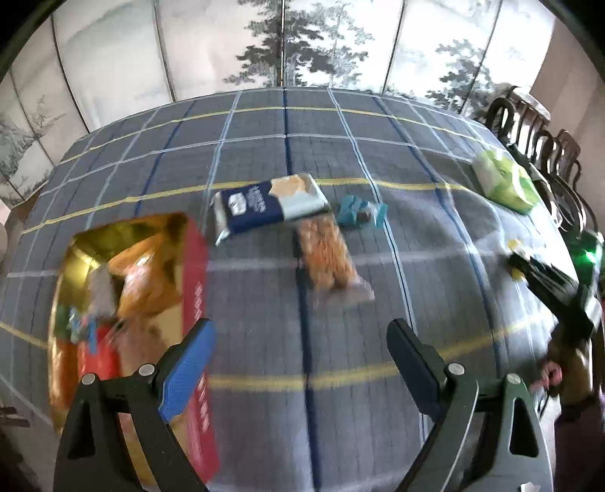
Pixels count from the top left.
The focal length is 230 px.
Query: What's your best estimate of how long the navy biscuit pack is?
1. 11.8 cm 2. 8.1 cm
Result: 1.
